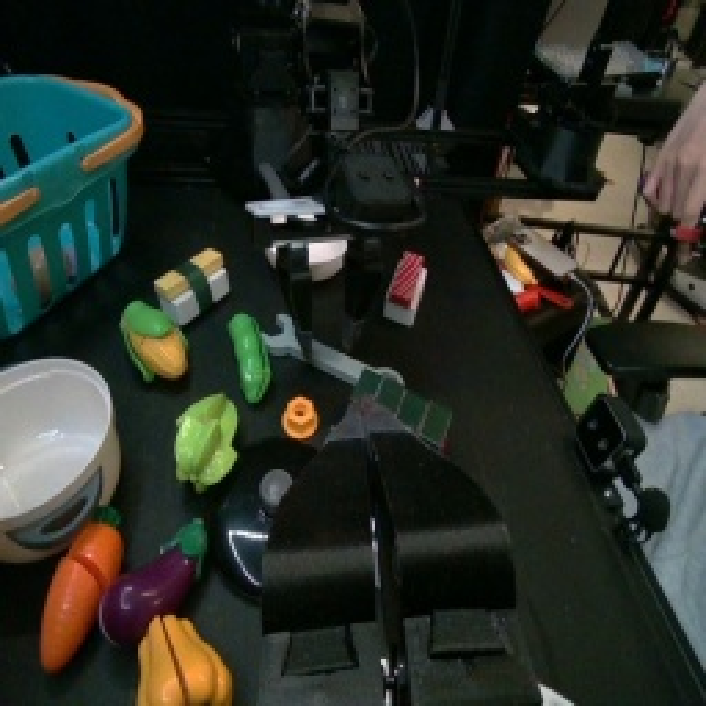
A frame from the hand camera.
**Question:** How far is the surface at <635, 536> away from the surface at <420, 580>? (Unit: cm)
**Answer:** Approx. 38.1 cm.

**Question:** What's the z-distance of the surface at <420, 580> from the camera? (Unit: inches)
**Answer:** Approx. 2.8 in.

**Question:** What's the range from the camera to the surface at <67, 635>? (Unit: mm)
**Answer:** Approx. 252 mm.

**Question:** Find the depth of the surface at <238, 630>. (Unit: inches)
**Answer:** Approx. 2.9 in.

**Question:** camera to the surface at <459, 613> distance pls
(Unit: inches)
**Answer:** Approx. 2.8 in.

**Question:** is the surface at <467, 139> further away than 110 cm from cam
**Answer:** No.

